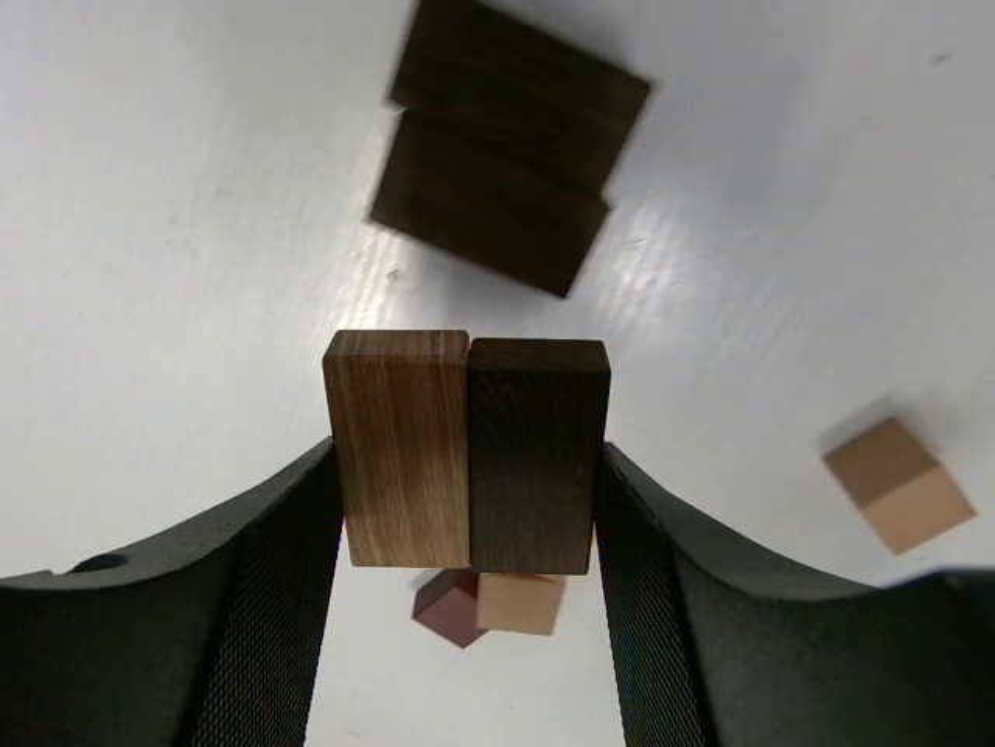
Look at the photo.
### If a loop walks image rows from top to bottom, which of the dark notched block at x=464, y=201 or the dark brown wood block at x=537, y=392 does it hit first?
A: the dark notched block
B: the dark brown wood block
A: the dark notched block

### Scrolling through this picture from its upper end, which of the darker block at x=446, y=599 or the dark brown wood block at x=537, y=392 do you come across first?
A: the dark brown wood block
B: the darker block
A: the dark brown wood block

